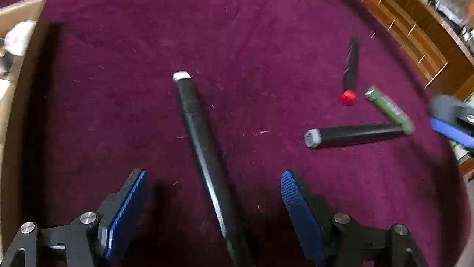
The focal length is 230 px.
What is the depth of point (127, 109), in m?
0.16
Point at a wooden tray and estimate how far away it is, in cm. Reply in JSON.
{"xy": [27, 42], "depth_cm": 13.8}
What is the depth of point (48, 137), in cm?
13.0
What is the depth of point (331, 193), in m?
0.14
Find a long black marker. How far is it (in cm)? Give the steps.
Location: (211, 171)
Endpoints: (204, 180), (226, 173)
Size in the image = √((226 - 204)² + (180 - 173)²) = 23 px
Physical size ≈ 1.4 cm
Distance from the camera = focal length × physical size / size in the image = 230 × 1.4 / 23 = 14.0 cm
